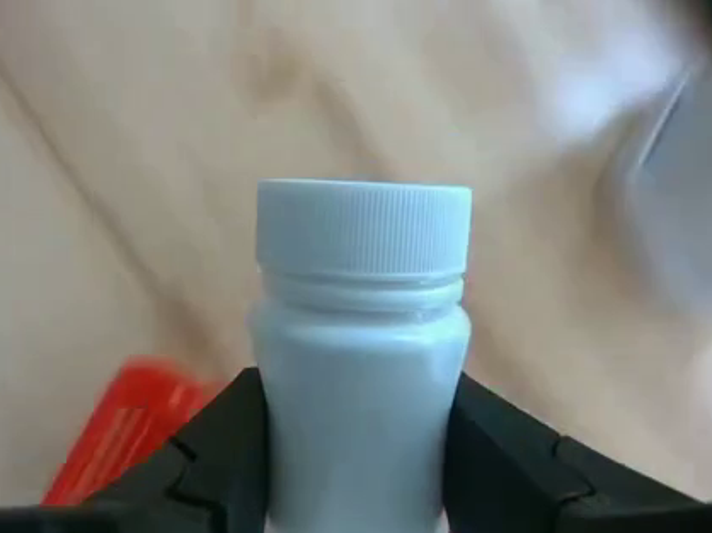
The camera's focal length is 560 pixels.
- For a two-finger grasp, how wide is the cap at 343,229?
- 1.3 centimeters
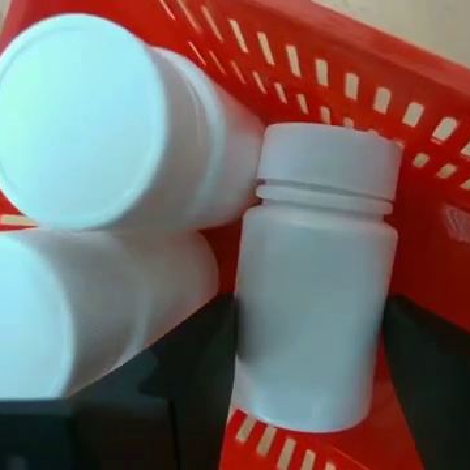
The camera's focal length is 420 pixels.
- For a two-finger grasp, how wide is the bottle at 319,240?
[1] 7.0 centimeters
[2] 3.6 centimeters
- 2
